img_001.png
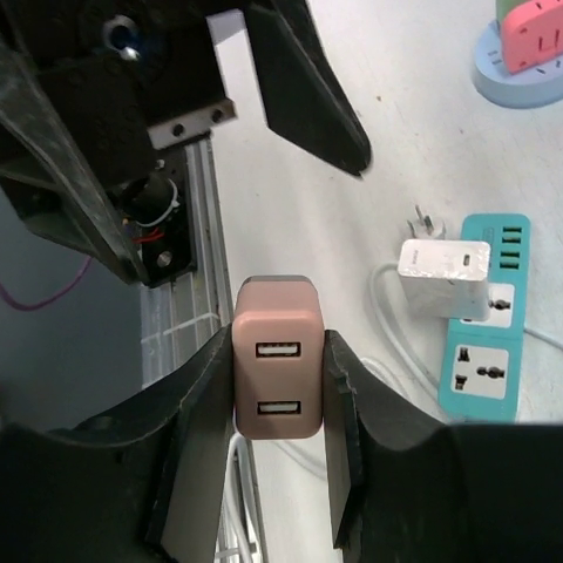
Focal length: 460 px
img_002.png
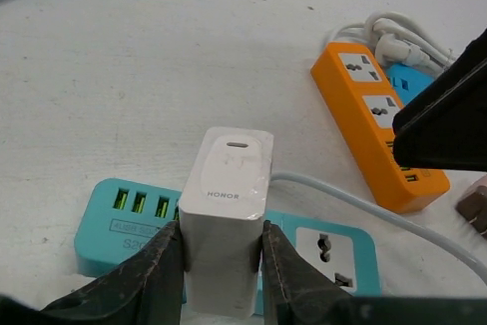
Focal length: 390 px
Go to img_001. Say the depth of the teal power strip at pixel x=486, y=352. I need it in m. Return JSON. {"result_m": 0.306}
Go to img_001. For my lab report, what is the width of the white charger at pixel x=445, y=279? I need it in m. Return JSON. {"result_m": 0.054}
